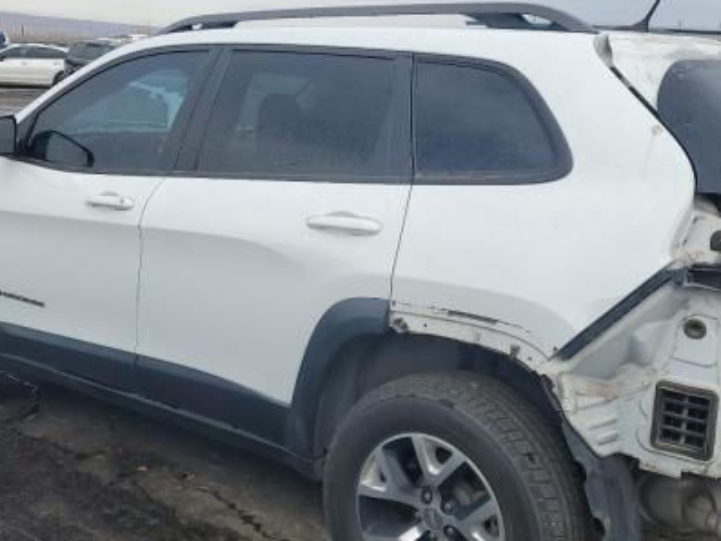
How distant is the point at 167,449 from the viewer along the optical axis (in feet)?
14.4

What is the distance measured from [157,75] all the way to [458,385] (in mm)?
1883

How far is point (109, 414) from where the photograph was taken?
4.79m

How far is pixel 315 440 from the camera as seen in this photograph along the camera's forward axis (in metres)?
3.33

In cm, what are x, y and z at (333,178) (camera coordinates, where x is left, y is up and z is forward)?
(9, 30, 322)

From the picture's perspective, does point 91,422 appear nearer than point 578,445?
No

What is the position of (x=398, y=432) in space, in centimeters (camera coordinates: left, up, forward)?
(-11, -48, 293)

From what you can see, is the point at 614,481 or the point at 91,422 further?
the point at 91,422

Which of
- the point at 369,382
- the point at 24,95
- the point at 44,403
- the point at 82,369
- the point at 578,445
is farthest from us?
the point at 24,95

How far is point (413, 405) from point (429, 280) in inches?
14.5

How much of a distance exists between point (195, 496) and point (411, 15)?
2.04 m

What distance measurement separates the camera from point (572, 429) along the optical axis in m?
2.66

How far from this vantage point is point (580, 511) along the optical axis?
2.77 m

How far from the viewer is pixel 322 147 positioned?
3319mm

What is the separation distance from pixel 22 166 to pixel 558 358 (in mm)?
2599

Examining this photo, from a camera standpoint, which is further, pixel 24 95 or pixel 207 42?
pixel 24 95

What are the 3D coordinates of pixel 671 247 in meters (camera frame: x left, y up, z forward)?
(-0.81, 0.06, 2.56)

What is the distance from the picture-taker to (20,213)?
164 inches

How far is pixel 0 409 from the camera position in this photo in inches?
192

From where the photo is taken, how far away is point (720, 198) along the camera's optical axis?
2697mm

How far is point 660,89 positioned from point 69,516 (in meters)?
2.61

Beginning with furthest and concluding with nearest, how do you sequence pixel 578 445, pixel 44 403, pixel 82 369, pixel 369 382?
1. pixel 44 403
2. pixel 82 369
3. pixel 369 382
4. pixel 578 445

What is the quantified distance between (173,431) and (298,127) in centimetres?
183
